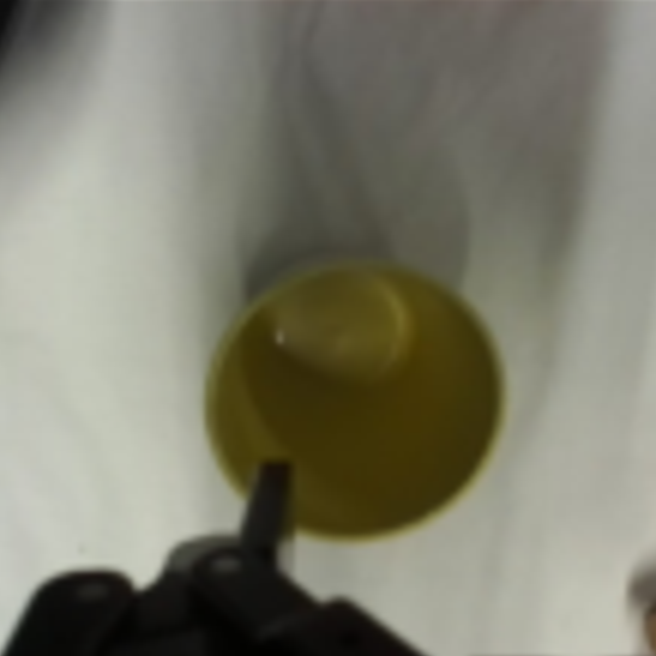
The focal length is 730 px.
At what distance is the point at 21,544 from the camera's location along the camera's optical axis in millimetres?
285

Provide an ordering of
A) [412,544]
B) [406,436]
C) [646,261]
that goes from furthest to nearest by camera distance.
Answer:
[412,544] > [646,261] > [406,436]

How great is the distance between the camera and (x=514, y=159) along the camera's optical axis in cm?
25.6

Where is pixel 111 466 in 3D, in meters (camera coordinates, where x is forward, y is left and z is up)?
(0.278, 0.082, -0.053)

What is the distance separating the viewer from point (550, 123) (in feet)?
0.831

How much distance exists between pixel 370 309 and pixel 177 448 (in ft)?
0.297

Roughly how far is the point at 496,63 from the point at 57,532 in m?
0.236

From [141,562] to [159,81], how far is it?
0.180 m

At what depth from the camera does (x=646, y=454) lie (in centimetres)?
28.6

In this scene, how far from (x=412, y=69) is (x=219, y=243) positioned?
0.088 m

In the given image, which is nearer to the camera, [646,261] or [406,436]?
[406,436]

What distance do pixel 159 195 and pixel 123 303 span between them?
0.040 m

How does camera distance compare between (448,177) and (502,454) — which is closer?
(448,177)

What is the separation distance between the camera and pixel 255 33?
24.3cm

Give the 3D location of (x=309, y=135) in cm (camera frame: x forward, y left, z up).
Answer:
(25.2, 0.6, 6.5)

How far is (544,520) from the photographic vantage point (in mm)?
291

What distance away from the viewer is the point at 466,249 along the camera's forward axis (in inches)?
10.34

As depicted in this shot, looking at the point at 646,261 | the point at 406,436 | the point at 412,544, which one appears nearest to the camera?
the point at 406,436

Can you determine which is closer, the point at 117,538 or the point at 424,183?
the point at 424,183

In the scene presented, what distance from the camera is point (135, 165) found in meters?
0.252

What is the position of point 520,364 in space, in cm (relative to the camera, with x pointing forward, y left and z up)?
(27.4, -7.4, -1.4)

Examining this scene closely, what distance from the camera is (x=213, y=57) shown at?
24.5 cm

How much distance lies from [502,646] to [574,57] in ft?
0.779
